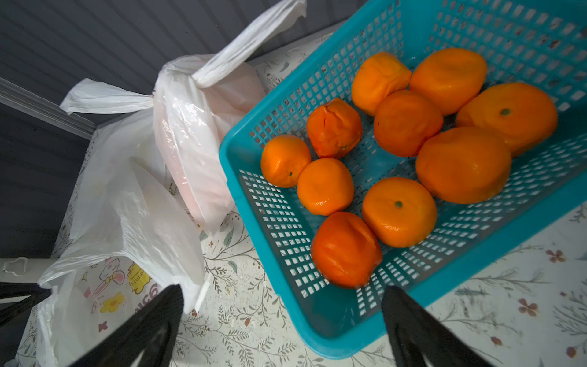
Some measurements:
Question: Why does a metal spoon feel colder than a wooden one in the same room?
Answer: Metal conducts heat away from your hand faster than wood does.

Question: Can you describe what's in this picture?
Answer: A teal plastic basket of orange fruits sits on a surface with a floral pattern, next to white and pinkish plastic bags, with dark gripper fingers at the bottom edge.

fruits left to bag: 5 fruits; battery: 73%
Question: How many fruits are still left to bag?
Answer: There are 5 fruits left to bag.

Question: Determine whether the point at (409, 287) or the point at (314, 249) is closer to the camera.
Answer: The point at (409, 287)

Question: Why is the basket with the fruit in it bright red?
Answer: It isn't red; it's teal.

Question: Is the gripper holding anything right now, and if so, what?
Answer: It doesn't appear to be holding anything.

